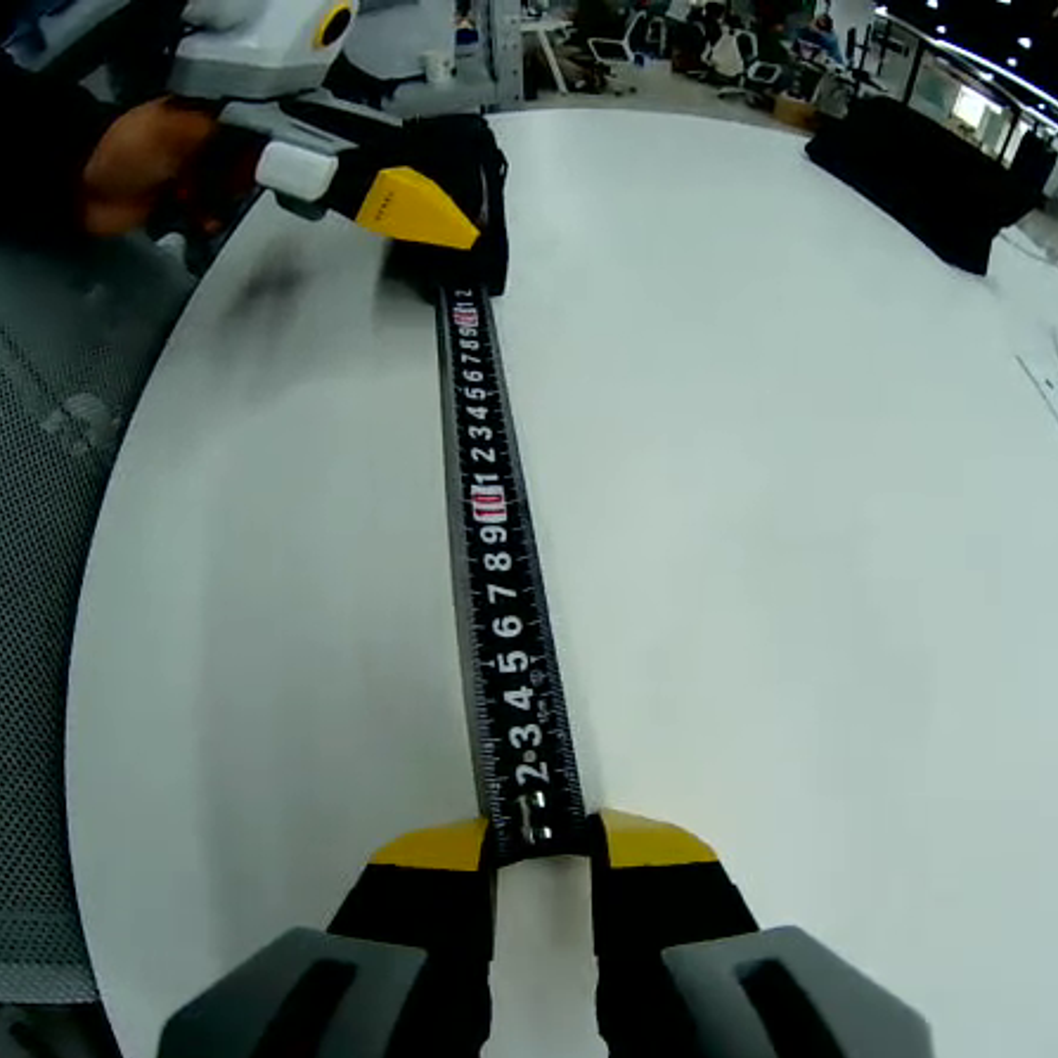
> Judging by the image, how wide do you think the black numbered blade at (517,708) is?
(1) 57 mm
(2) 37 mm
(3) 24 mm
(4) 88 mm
3
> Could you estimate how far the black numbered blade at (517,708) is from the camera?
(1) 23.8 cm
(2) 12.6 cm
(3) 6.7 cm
2
